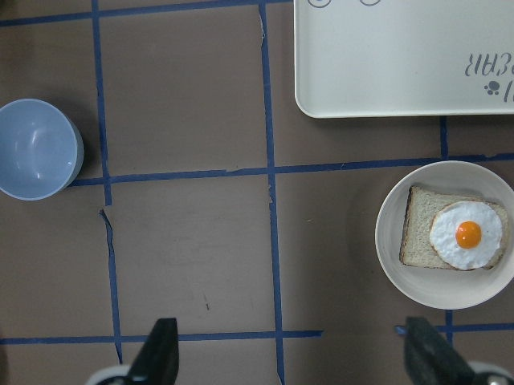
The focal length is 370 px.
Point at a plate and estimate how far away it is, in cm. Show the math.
Pixel: (436, 288)
Edge pixels: (444, 161), (444, 308)
Size in pixels = 308 - 161 = 147 px
Physical size ≈ 19.9 cm
Depth = focal length * physical size / size in pixels = 370 * 19.9 / 147 = 50.1 cm
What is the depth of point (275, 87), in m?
0.523
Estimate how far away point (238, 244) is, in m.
0.537
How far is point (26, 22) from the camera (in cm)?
54.0
